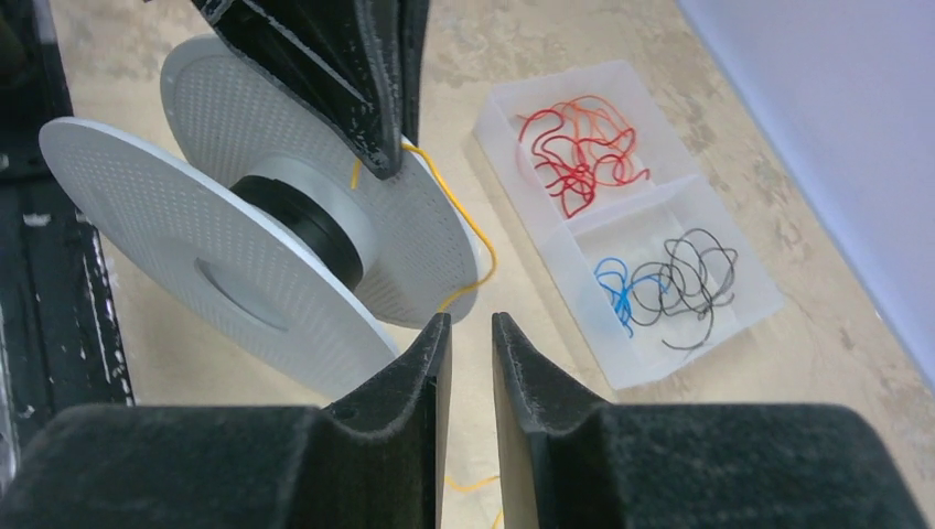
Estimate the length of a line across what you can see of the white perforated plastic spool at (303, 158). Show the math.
Real size ≈ 16.7 cm
Edge pixels: (173, 51), (459, 288)
Size in the image = sqrt((459 - 173)^2 + (288 - 51)^2) = 371 px
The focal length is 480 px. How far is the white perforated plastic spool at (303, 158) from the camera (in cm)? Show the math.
Depth = focal length * real size / size in the image = 480 * 16.7 / 371 = 21.6 cm
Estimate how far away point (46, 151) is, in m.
0.19
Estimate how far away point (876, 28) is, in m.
0.50
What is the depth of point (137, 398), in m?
0.32
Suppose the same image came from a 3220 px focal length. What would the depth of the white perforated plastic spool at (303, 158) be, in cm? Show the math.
Depth = focal length * real size / size in the image = 3220 * 16.7 / 371 = 144.9 cm
